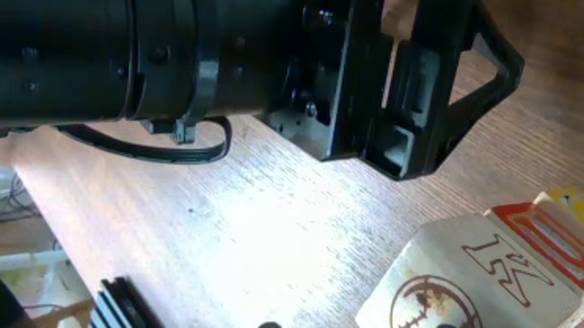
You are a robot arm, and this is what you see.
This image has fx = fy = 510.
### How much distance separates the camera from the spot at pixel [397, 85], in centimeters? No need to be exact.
Roughly 17 centimeters from the viewpoint.

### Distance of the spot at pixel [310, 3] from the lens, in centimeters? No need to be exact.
18 centimeters.

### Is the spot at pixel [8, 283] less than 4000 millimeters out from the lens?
Yes.

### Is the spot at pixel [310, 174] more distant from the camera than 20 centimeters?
Yes.

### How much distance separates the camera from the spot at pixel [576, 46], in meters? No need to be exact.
The spot at pixel [576, 46] sits about 0.21 meters away.

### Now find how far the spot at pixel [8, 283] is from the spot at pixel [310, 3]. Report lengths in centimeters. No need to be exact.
Looks like 246 centimeters.

